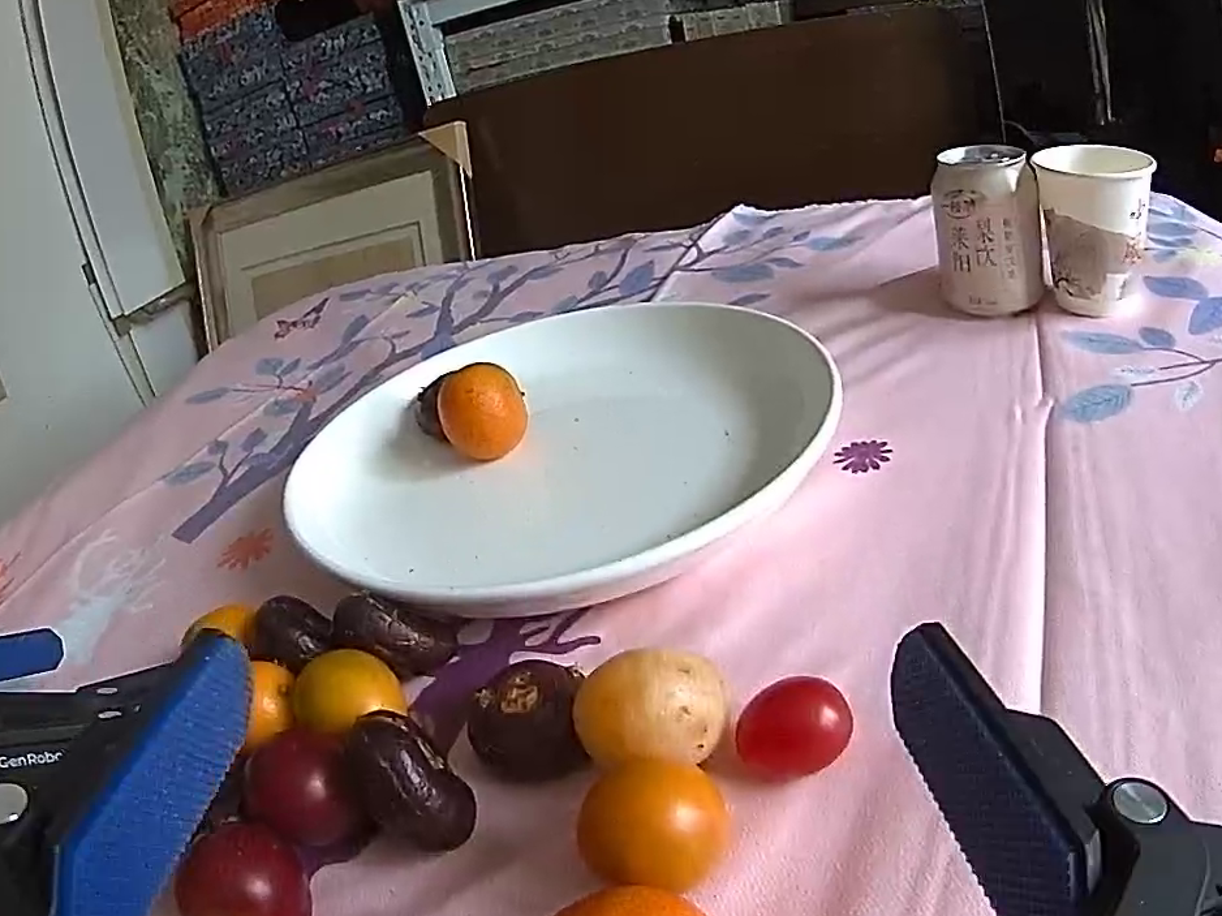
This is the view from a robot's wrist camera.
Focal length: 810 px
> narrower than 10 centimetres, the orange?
yes
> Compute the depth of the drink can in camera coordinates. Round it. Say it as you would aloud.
thirty-nine centimetres
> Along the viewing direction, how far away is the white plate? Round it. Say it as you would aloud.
thirty-six centimetres
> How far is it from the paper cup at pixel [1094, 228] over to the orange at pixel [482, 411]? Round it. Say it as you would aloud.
thirty-three centimetres
